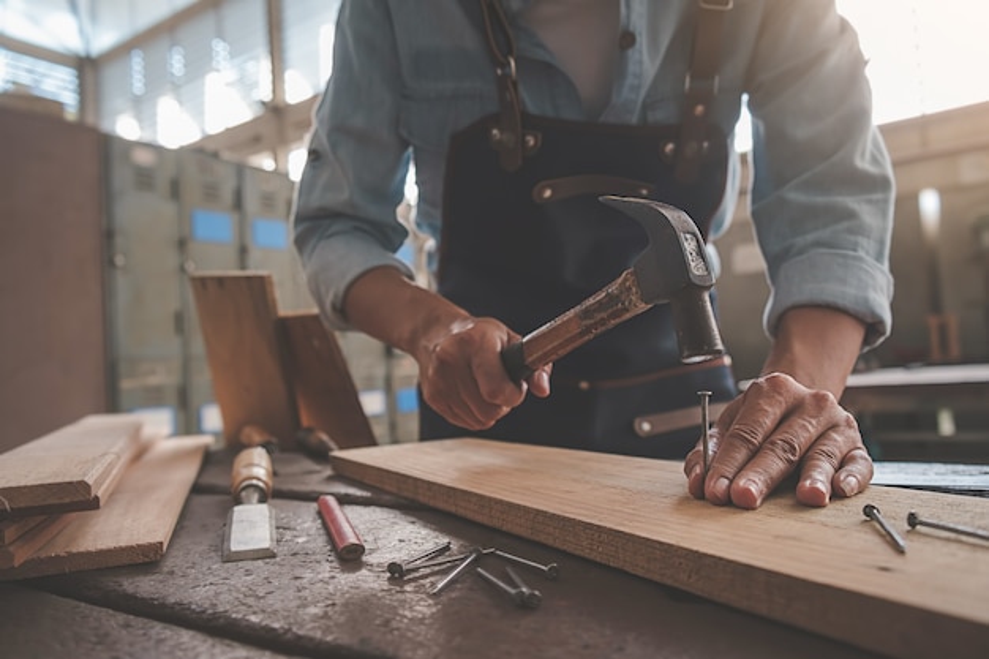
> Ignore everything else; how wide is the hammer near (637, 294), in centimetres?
13.7 cm
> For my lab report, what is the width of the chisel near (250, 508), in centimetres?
2.7 cm
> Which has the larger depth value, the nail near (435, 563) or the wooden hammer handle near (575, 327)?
the wooden hammer handle
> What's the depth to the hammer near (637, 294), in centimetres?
52.1 cm
